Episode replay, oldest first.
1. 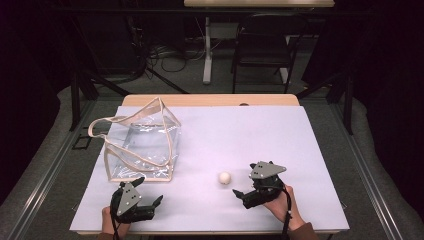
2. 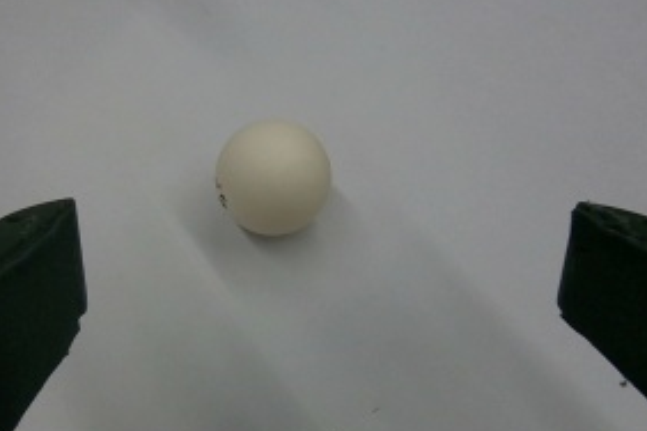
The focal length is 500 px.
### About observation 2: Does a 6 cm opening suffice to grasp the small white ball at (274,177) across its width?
yes

